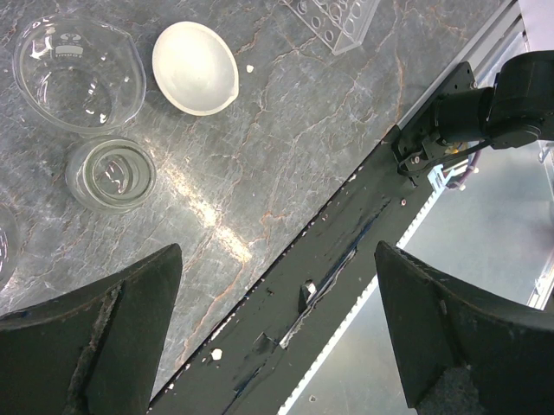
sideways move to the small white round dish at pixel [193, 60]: 6 cm to the left
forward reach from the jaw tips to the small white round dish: 17 cm
